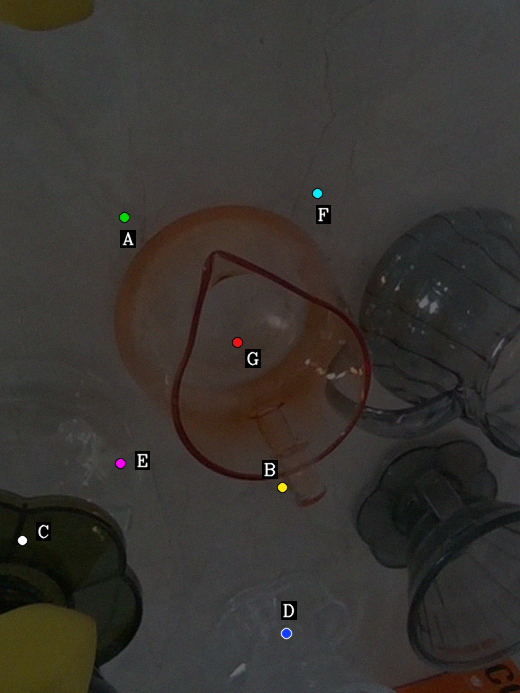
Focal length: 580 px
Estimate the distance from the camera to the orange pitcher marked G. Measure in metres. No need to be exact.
Depth: 0.29 metres.
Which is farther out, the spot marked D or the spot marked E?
The farther one is the spot marked D.
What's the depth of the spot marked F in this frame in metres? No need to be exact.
Approximately 0.27 metres.
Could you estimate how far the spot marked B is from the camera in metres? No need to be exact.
The camera is 0.34 metres from the spot marked B.
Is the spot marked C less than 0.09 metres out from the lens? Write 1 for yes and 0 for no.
0
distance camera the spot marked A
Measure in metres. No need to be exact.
The depth is 0.25 metres.
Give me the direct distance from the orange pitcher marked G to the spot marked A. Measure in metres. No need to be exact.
Just about 0.08 metres.
